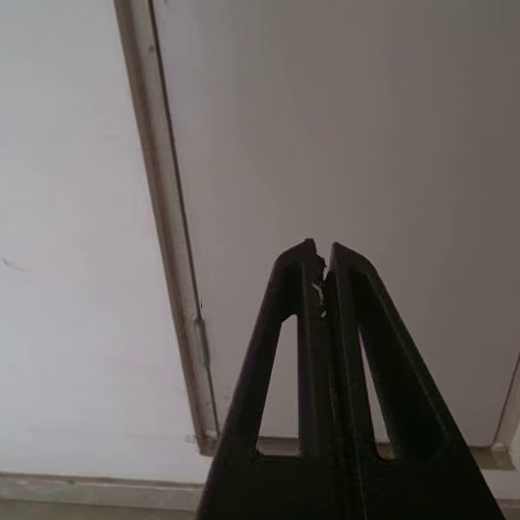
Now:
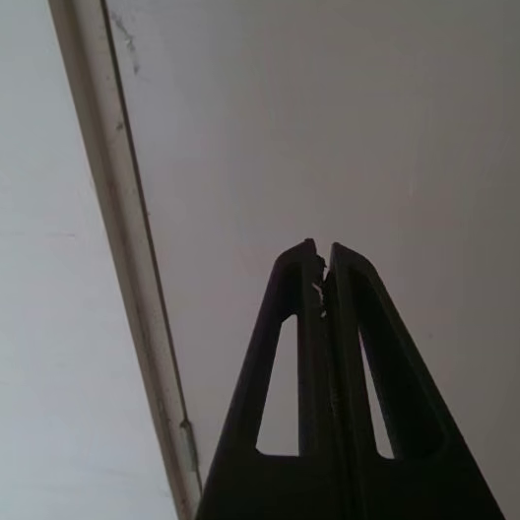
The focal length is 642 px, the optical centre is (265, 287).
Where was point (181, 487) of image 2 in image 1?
[194, 381]
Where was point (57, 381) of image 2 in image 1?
[92, 277]
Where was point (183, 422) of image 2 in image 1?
[197, 320]
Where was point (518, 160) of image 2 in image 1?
[465, 73]
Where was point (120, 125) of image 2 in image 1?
[152, 48]
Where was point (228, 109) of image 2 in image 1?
[237, 33]
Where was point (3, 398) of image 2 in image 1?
[46, 295]
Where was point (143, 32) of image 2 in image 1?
out of view
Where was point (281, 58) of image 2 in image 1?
out of view
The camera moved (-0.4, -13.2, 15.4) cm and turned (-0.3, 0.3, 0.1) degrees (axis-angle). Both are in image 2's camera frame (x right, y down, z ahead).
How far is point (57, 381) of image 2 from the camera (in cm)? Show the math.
Match in image 1: (92, 277)
Lens distortion: small
With the camera's turn undone = (92, 277) rotated by (0.3, -0.3, -0.1) degrees = (88, 274)
Shift in y = 274 − 381 = -107 px
Pixels from centre = 274 − 287 = -13 px
Depth = (focal length × move down − pixels from centre × move ahead) ÷ shift = (642 × (-13.2) − (-13) × 15.4) ÷ (-107) = (-8474.4 − (-200.2)) ÷ (-107) = -8274.2 ÷ (-107) = 77.3 cm
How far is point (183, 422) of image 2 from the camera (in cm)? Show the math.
Match in image 1: (197, 320)
Lens distortion: small
With the camera's turn undone = (197, 320) rotated by (0.3, -0.3, -0.1) degrees = (194, 317)
Shift in y = 317 − 422 = -105 px
Pixels from centre = 317 − 287 = 30 px
Depth = (focal length × move down − pixels from centre × move ahead) ÷ shift = (642 × (-13.2) − 30 × 15.4) ÷ (-105) = (-8474.4 − 462) ÷ (-105) = -8936.4 ÷ (-105) = 85.1 cm
